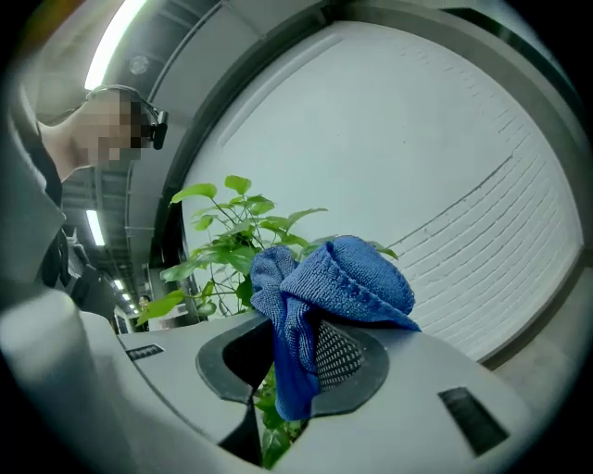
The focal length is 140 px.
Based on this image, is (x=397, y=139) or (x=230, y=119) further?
(x=230, y=119)

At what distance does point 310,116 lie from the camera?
2.563ft

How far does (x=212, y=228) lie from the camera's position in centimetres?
142.8

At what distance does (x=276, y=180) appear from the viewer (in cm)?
92.2

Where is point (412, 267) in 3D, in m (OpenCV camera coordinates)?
(0.522, 0.133, 0.525)

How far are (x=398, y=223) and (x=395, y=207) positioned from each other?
7.5cm

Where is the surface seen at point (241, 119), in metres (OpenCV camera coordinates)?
(-0.587, -1.234, 1.152)

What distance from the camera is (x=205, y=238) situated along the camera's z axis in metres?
1.53

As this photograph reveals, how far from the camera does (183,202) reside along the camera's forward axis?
2.03 metres

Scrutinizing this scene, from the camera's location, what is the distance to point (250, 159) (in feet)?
3.53

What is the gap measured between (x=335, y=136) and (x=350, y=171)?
0.839ft

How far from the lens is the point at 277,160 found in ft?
3.02

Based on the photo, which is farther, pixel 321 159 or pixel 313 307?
pixel 321 159

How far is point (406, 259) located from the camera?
540 millimetres

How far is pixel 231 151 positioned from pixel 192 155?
126.7cm

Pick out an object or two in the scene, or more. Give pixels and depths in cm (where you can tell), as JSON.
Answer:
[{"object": "plant", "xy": [233, 241]}, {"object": "cloth", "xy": [337, 278], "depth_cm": 7.8}]

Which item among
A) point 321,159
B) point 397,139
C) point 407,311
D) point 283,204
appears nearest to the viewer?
point 407,311

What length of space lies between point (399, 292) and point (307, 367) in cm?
7.9
